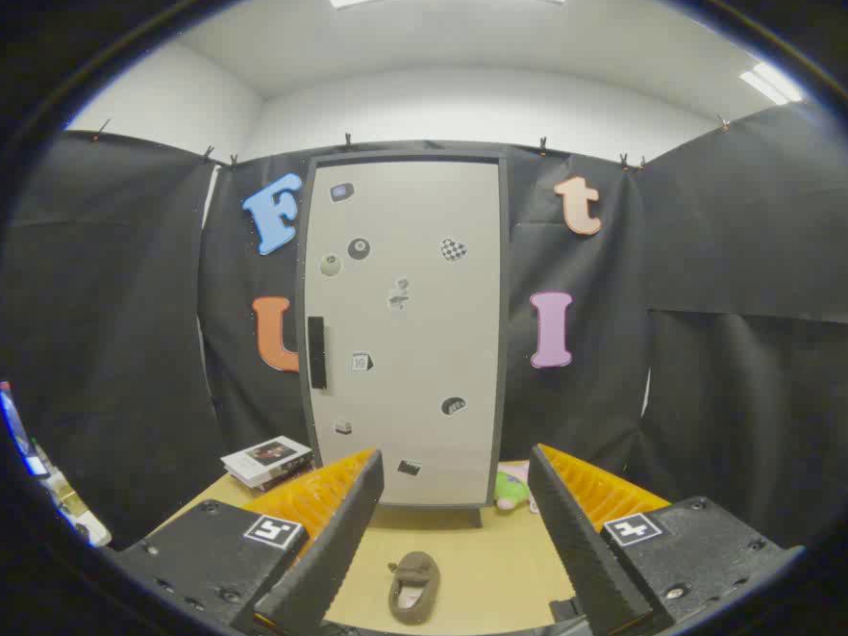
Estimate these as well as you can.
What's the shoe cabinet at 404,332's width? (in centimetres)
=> 37.5cm wide.
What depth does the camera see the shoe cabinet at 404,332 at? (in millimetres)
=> The shoe cabinet at 404,332 sits about 534mm away.
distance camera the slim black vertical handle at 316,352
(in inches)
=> Estimated at 20.7in.
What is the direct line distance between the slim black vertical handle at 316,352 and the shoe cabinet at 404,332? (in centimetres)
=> My estimate is 16.7cm.
